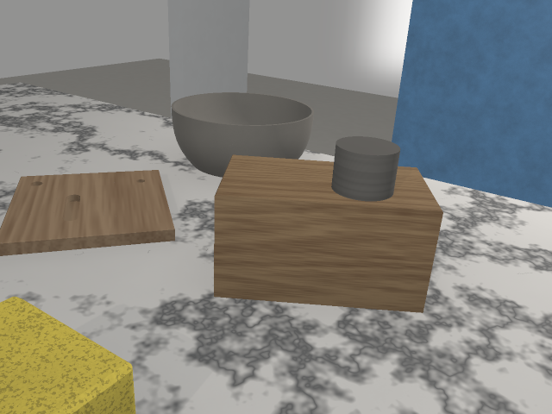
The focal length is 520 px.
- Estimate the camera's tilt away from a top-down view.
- About 66 degrees
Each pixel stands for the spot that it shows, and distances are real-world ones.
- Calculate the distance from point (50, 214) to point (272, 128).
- About 16.3 centimeters
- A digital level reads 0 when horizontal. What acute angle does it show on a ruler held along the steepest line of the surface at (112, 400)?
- About 90 degrees
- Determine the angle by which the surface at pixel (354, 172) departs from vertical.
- About 0 degrees
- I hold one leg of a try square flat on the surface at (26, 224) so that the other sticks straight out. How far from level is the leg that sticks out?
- About 90 degrees
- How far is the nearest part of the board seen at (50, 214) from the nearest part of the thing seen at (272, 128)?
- About 2.8 centimeters
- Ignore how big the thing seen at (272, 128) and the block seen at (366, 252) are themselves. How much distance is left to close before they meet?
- About 9.0 centimeters
